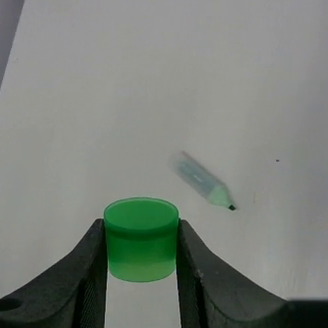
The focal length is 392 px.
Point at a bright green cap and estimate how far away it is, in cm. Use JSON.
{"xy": [139, 249], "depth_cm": 13.1}
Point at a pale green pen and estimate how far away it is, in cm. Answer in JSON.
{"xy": [204, 180], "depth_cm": 43.7}
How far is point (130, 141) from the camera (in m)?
0.521
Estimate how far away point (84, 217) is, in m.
0.535
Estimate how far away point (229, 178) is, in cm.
43.0
